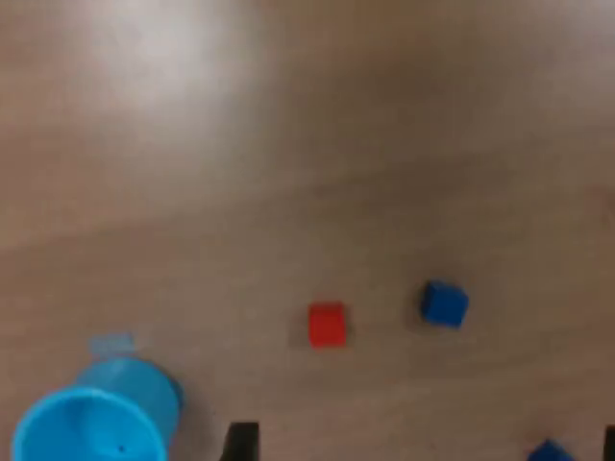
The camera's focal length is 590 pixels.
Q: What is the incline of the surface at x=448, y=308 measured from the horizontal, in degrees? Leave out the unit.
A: 1
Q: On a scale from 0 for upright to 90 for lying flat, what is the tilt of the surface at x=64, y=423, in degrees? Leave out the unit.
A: 13
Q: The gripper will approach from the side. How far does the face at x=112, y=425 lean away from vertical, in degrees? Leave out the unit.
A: 89
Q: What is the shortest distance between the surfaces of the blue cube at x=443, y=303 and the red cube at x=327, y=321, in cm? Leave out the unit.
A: 5
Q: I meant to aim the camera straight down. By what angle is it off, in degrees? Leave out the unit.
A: 10
